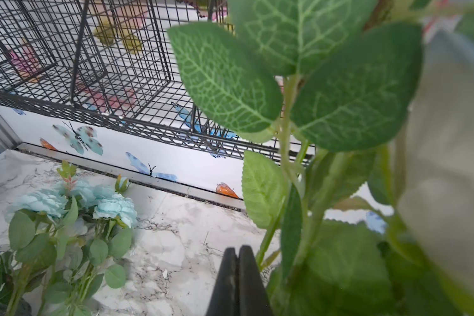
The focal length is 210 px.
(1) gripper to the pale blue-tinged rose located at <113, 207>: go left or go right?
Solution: Pretty sure it's left.
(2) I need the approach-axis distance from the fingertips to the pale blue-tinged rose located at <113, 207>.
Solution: 23.1 cm in the pointing direction.
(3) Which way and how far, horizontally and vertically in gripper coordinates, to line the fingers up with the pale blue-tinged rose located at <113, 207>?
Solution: Move the gripper 21.9 cm left and 18.9 cm down.
